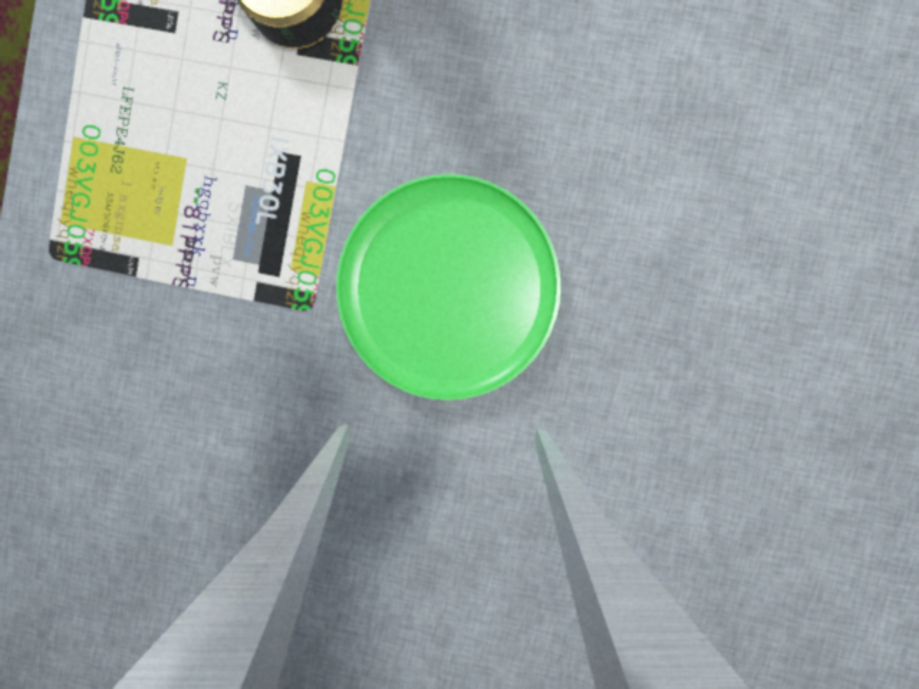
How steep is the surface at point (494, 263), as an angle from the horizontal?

Around 0°.

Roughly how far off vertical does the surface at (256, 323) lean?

Around 90°.

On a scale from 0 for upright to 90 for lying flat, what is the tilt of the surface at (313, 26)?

Around 0°.

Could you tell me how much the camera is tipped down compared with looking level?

Around 86°.

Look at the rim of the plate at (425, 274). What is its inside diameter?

Around 7 inches.

